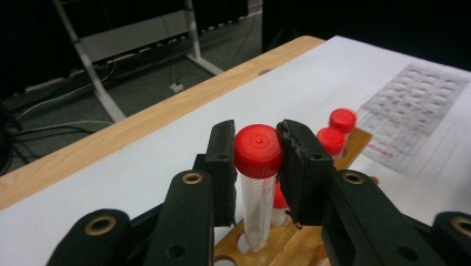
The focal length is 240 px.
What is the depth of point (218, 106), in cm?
43.7
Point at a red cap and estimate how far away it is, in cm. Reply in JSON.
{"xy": [257, 149], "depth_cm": 8.8}
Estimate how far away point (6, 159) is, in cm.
119.6
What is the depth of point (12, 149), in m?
1.284
